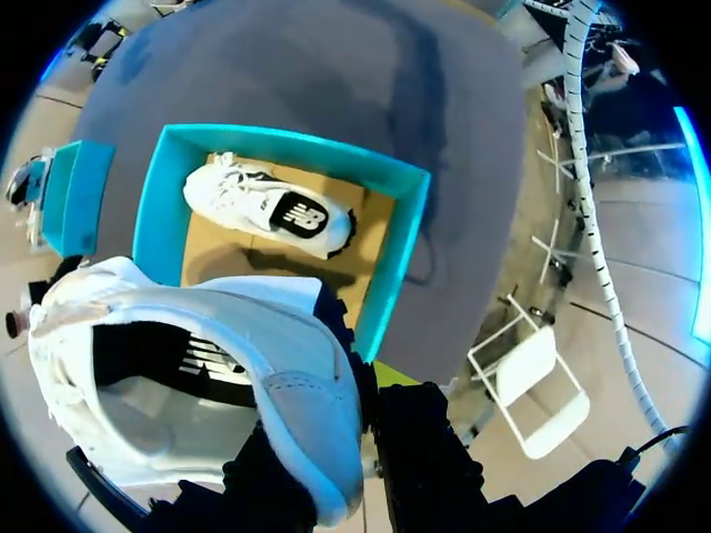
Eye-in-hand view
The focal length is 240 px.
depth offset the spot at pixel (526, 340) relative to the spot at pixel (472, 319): 16.6 in
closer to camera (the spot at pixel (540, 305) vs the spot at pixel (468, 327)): the spot at pixel (468, 327)
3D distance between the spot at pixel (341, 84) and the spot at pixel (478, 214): 13.8 in
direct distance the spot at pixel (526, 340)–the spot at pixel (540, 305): 26.3 in
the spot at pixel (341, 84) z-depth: 13.1 in
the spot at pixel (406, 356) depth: 16.4 in
